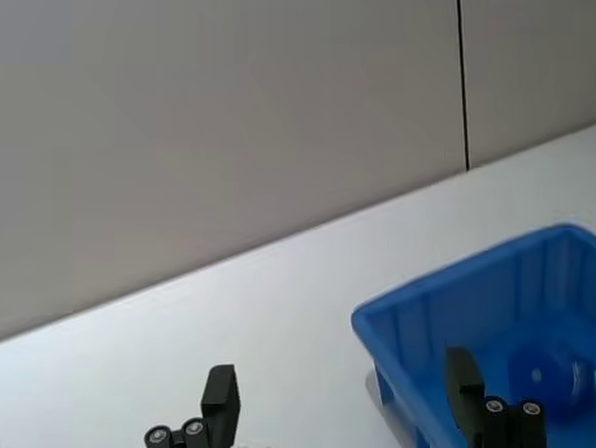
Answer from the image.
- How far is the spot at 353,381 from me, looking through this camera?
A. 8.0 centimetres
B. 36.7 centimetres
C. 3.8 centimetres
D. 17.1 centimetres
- B
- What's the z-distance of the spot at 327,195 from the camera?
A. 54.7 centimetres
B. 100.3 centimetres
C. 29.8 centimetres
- A
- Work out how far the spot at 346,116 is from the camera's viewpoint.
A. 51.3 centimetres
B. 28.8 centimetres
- A
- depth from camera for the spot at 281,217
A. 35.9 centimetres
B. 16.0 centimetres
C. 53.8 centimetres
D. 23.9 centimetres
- C
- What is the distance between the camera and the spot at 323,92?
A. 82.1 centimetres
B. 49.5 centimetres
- B
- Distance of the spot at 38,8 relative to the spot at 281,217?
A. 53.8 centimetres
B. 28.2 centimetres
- B
